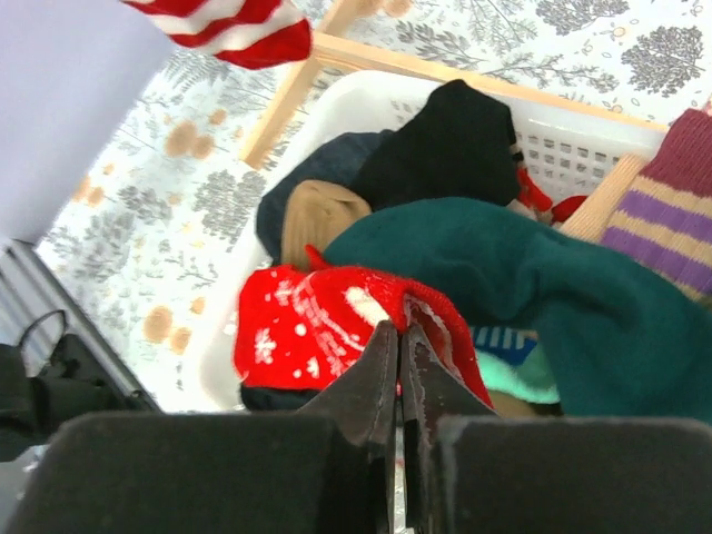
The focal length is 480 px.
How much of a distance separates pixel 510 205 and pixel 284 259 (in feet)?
0.518

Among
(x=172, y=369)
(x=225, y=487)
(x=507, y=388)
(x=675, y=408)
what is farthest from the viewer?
(x=172, y=369)

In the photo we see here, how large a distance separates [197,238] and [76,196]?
23.5 centimetres

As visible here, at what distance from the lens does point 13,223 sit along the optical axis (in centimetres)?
67.5

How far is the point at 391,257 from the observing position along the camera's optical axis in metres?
0.250

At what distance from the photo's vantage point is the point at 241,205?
20.18 inches

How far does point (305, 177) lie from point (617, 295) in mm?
213

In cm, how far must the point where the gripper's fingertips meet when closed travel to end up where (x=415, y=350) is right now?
3.7

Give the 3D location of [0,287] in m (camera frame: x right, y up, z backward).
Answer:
(-0.460, -0.027, -0.670)

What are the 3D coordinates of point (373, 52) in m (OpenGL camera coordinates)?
(0.016, 0.192, -0.432)

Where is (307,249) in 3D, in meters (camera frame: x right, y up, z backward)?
(-0.026, 0.009, -0.270)

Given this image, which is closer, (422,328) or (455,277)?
(422,328)

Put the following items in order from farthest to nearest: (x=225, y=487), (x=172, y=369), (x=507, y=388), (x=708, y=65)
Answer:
1. (x=172, y=369)
2. (x=708, y=65)
3. (x=507, y=388)
4. (x=225, y=487)

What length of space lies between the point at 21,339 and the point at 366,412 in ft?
2.184

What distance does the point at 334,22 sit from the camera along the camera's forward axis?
0.502 meters

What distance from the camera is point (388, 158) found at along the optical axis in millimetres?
305

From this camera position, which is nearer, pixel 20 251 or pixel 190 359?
pixel 190 359

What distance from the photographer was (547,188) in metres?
0.311

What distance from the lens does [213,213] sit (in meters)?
0.529

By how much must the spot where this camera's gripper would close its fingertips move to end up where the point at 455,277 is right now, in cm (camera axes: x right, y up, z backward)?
(3.6, 1.5, -8.9)

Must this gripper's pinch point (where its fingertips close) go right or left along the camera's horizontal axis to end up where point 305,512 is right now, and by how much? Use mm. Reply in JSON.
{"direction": "left", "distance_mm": 17}

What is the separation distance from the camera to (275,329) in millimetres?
311

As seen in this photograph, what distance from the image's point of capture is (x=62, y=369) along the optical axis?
55.0 centimetres

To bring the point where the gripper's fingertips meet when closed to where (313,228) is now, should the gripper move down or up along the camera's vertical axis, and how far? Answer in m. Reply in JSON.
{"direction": "up", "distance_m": 0.045}

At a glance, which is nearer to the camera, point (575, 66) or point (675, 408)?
point (675, 408)

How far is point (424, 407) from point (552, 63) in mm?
402

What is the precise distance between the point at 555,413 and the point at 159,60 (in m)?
0.657
